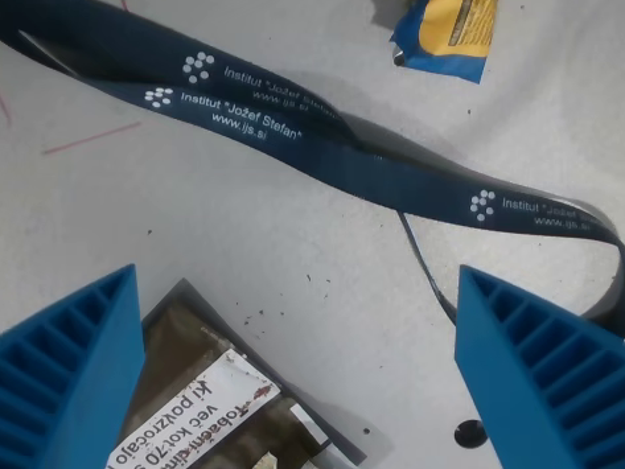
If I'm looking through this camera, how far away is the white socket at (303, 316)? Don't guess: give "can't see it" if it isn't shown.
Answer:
can't see it
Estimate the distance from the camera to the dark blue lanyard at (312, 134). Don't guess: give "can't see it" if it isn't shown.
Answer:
33.8 centimetres
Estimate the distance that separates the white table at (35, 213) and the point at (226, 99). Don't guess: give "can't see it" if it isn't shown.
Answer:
10.4 centimetres
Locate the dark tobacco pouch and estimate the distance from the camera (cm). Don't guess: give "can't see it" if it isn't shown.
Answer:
(213, 457), 40.3 centimetres
